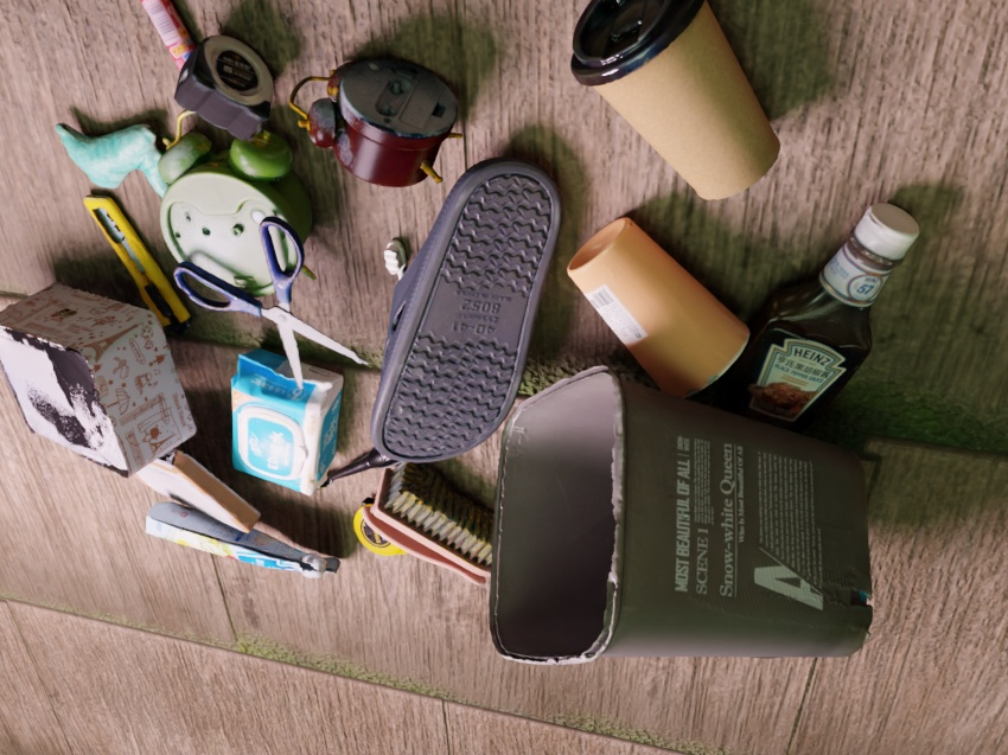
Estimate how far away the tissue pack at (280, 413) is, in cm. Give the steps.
Edges: (285, 355), (285, 487)
True size ≈ 12.1 cm
Size in the image = 487 − 355 = 132 px
Focal length ≈ 1090 px
Depth = focal length × true size ÷ size in the image = 1090 × 12.1 ÷ 132 = 99.9 cm
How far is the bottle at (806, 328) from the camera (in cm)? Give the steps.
Edges: (886, 202), (764, 420)
True size ≈ 17.7 cm
Size in the image = √((886 − 764)² + (420 − 202)²) = 250 px
Depth = focal length × true size ÷ size in the image = 1090 × 17.7 ÷ 250 = 77.2 cm
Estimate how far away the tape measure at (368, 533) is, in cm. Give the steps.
Edges: (363, 500), (396, 556)
True size ≈ 6.4 cm
Size in the image = √((396 − 363)² + (556 − 500)²) = 65 px
Depth = focal length × true size ÷ size in the image = 1090 × 6.4 ÷ 65 = 107.3 cm
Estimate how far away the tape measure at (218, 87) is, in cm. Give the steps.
Edges: (182, 67), (270, 114)
True size ≈ 7.2 cm
Size in the image = √((270 − 182)² + (114 − 67)²) = 100 px
Depth = focal length × true size ÷ size in the image = 1090 × 7.2 ÷ 100 = 78.5 cm
